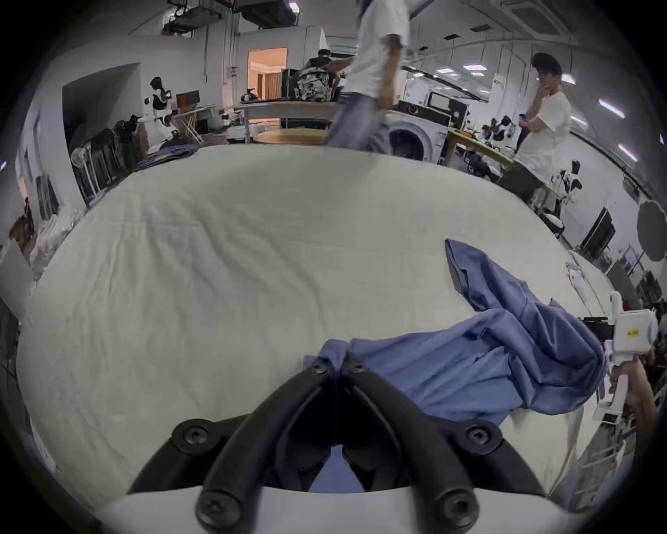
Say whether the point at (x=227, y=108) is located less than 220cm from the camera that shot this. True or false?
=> true
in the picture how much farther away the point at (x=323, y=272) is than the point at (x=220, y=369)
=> ~10.4cm
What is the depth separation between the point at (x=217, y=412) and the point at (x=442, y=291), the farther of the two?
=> ~13.7cm
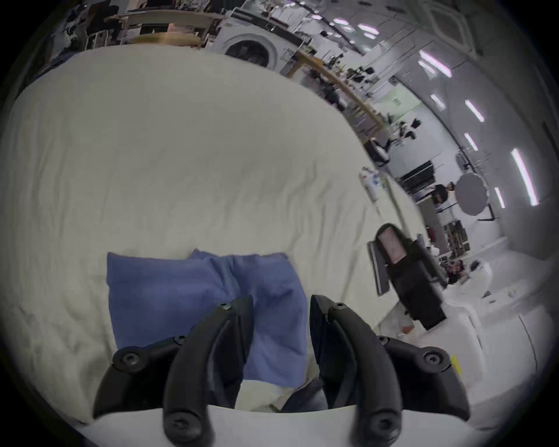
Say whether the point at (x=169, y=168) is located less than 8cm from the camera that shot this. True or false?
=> false
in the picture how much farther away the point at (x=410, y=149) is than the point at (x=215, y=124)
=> ~290.0cm
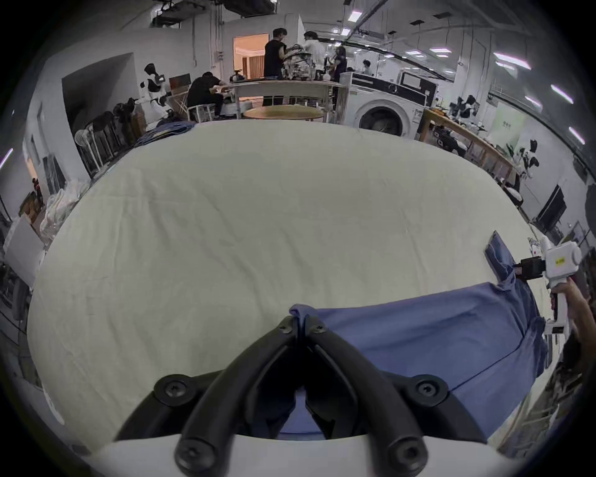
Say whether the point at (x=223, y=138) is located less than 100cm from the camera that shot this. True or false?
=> true
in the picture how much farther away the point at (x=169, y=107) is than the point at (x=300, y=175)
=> ~165.7cm
